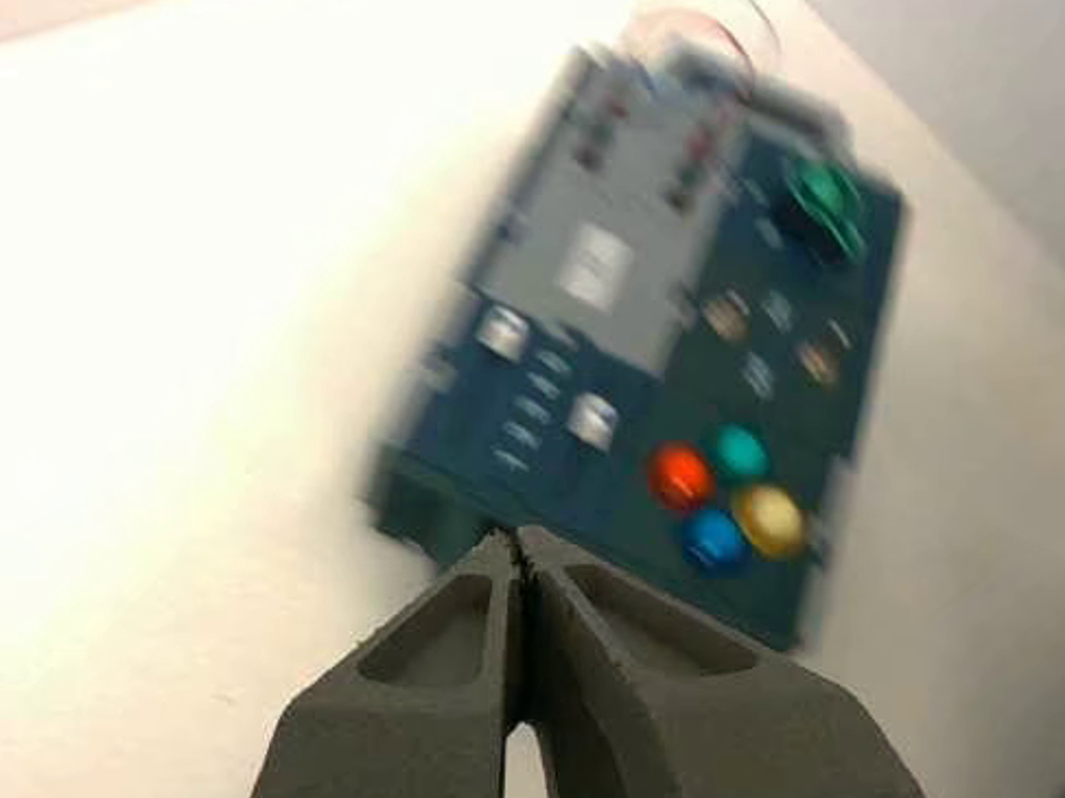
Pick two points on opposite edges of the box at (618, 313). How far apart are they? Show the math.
Physical span ≈ 22.7 cm
Edge pixels: (467, 273), (868, 381)
Apparent span = √((868 − 467)² + (381 − 273)²) = 415 px
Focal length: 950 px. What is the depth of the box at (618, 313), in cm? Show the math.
Distance from the camera = focal length × physical span / apparent span = 950 × 22.7 / 415 = 52.0 cm
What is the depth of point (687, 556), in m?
0.44
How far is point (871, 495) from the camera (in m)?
0.58
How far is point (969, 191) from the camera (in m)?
0.73
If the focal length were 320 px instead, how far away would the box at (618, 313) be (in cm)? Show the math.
Distance from the camera = focal length × physical span / apparent span = 320 × 22.7 / 415 = 17.5 cm
